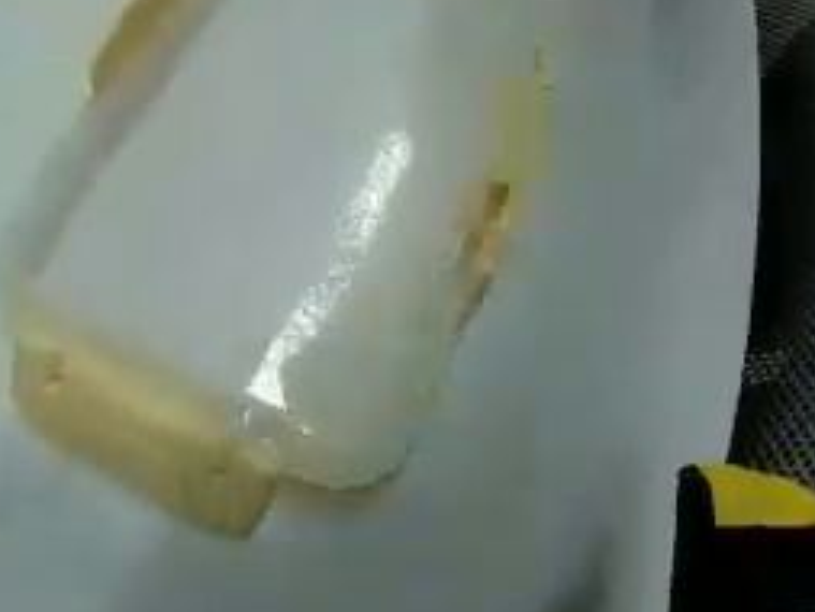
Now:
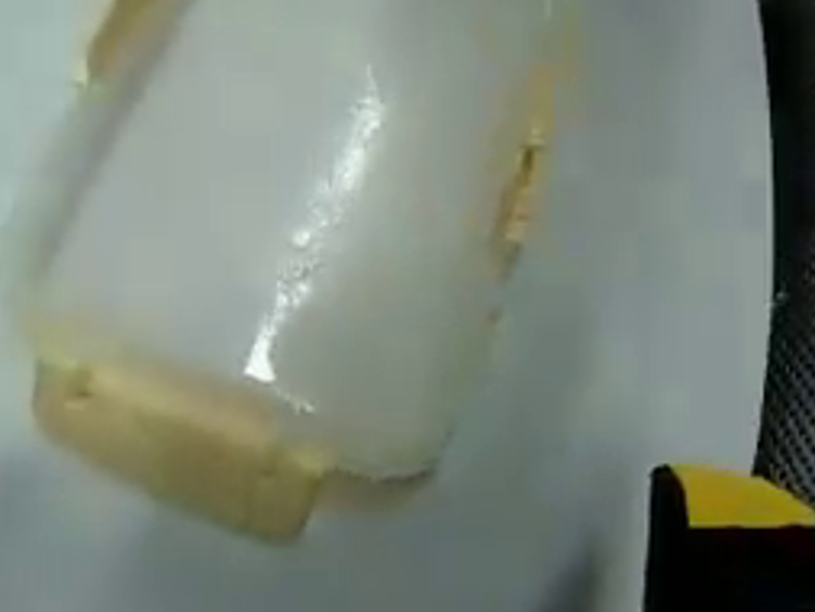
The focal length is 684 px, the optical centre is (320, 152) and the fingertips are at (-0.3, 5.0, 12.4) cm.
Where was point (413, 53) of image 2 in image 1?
[406, 91]
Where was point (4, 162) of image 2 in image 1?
[8, 165]
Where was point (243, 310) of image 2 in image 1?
[215, 317]
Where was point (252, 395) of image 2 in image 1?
[209, 393]
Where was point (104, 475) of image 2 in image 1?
[77, 460]
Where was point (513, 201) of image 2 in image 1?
[482, 234]
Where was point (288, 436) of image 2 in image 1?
[239, 435]
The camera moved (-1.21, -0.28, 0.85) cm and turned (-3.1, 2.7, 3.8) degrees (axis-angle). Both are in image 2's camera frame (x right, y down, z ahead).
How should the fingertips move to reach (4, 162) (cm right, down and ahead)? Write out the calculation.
Same point in image 1: (8, 165)
Lens distortion: large, but it has little effect on this depth
Corrected for the turn = (8, 165) rotated by (3.1, -2.7, -3.8) degrees = (-31, 150)
Shift in x = -31 - 4 = -35 px
Pixels from centre = -31 - 320 = -351 px
Depth = (focal length * move right - pixels from centre * move ahead) / shift = (684 * (-1.21) - (-351) * 0.85) / (-35) = (-827.64 - (-298.35)) / (-35) = -529.29 / (-35) = 15.1 cm
Right of the camera: about -7.5 cm
Down from the camera: about 0.2 cm
Offset = (right, down, depth) - fingertips = (-7.5, 0.2, 15.1) - (-0.3, 5.0, 12.4) = (-7.2, -4.8, 2.7) cm
Is that point where the fingertips would close? no
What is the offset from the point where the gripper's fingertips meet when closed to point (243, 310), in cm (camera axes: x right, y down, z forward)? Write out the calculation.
Same point in image 1: (215, 317)
Lens distortion: small
Corrected for the turn = (215, 317) rotated by (3.1, -2.7, -3.8) degrees = (193, 287)
Shift in x = 193 - 243 = -50 px
Pixels from centre = 193 - 320 = -127 px
Depth = (focal length * move right - pixels from centre * move ahead) / shift = (684 * (-1.21) - (-127) * 0.85) / (-50) = (-827.64 - (-107.95)) / (-50) = -719.69 / (-50) = 14.4 cm
Right of the camera = (x - centre x) * depth / focal length = (243 - 320) * 14.4 / 684 = -1.6 cm
Down from the camera = (y - centre y) * depth / focal length = (310 - 152) * 14.4 / 684 = 3.3 cm
Offset = (right, down, depth) - fingertips = (-1.6, 3.3, 14.4) - (-0.3, 5.0, 12.4) = (-1.3, -1.7, 2.0) cm
Is that point where the fingertips would close? no
